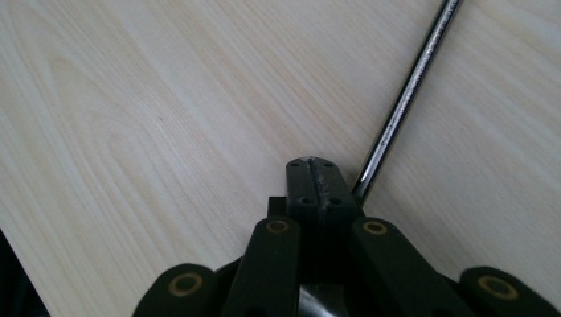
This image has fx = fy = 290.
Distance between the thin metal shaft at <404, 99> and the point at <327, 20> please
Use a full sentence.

Going straight from the thin metal shaft at <404, 99> to the point at <327, 20> covers 4.5cm.

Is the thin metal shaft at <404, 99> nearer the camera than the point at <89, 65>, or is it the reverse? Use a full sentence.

Comparing how far the thin metal shaft at <404, 99> and the point at <89, 65> are from the camera, the nearer is the thin metal shaft at <404, 99>.

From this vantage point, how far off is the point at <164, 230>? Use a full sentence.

Seen from the camera, the point at <164, 230> lies at a depth of 12.2cm.

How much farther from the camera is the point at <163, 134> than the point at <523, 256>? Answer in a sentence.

The depth of the point at <163, 134> minus the depth of the point at <523, 256> comes out to 2.8cm.

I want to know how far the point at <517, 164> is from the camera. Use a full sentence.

Looking through the camera, the point at <517, 164> is about 10.1cm away.

